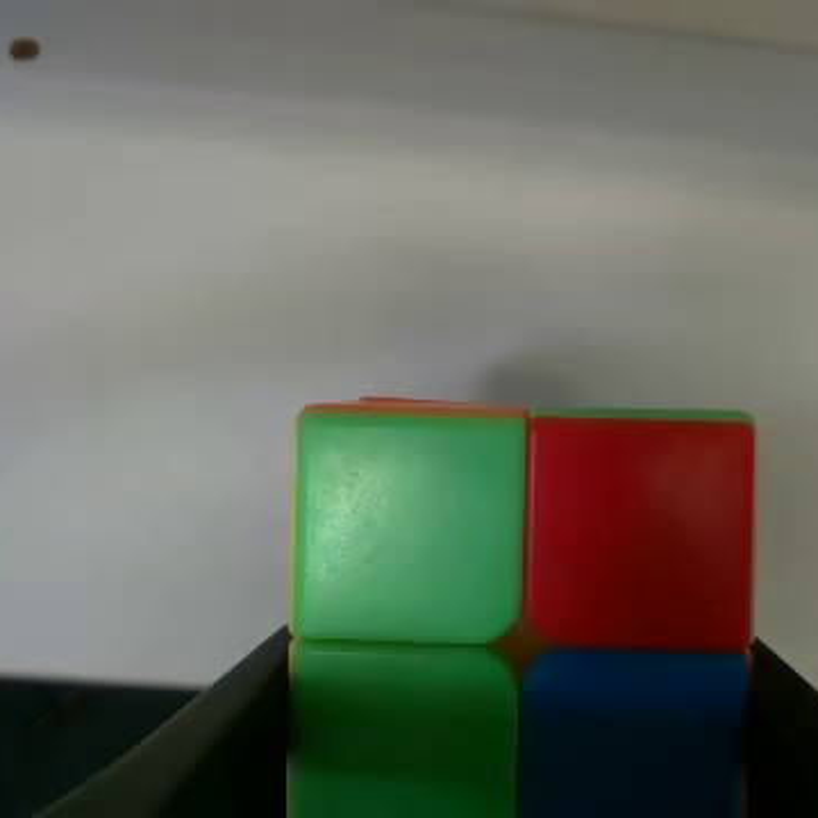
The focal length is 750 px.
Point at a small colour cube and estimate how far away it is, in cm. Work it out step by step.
Pixel: (403, 707)
Edge pixels: (291, 729), (516, 729)
Apparent size = 516 - 291 = 225 px
Physical size ≈ 2.5 cm
Distance = focal length · physical size / apparent size = 750 · 2.5 / 225 = 8.3 cm
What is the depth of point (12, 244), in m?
0.209
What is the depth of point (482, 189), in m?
0.236
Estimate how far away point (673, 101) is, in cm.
26.0
